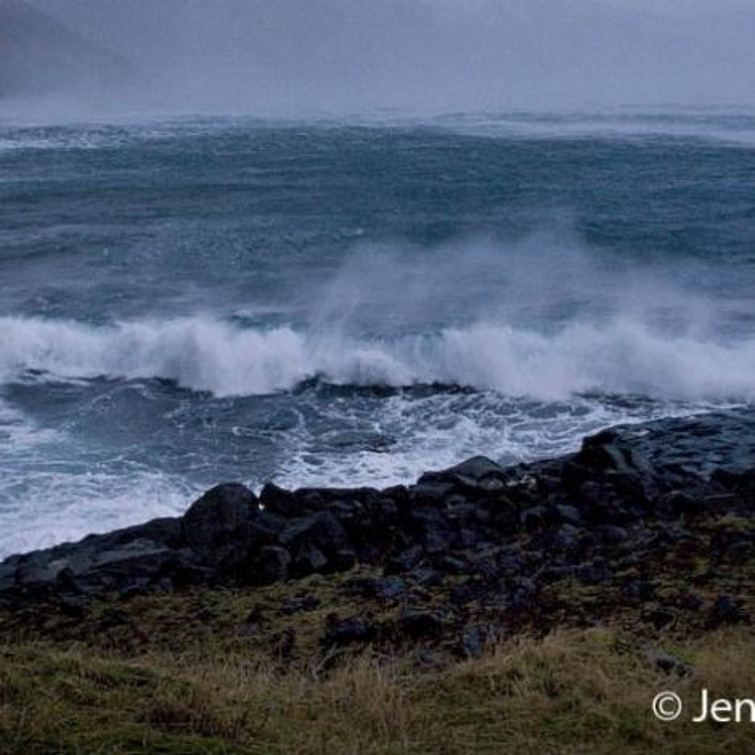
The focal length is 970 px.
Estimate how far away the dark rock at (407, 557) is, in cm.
835.9
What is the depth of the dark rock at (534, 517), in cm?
913.3
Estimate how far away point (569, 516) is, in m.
9.117
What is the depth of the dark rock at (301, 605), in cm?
748.6
